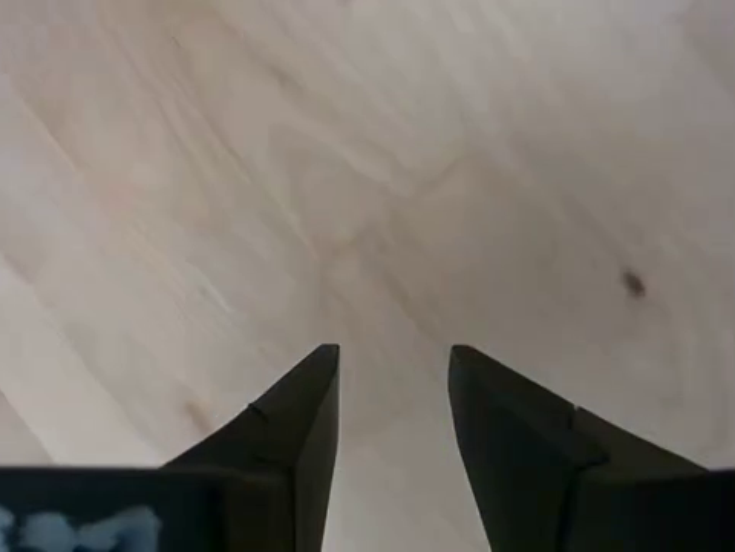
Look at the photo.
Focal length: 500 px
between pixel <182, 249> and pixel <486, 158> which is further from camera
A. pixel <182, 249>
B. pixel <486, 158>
A. pixel <182, 249>

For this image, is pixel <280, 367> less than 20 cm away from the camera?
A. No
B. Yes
B. Yes

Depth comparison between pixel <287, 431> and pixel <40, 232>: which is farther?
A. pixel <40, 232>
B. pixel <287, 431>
A. pixel <40, 232>

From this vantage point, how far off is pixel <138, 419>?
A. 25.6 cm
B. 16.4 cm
B. 16.4 cm

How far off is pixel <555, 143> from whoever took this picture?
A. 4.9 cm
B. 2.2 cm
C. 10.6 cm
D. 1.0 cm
C. 10.6 cm

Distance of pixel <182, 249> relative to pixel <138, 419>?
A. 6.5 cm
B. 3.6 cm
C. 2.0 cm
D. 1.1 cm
A. 6.5 cm

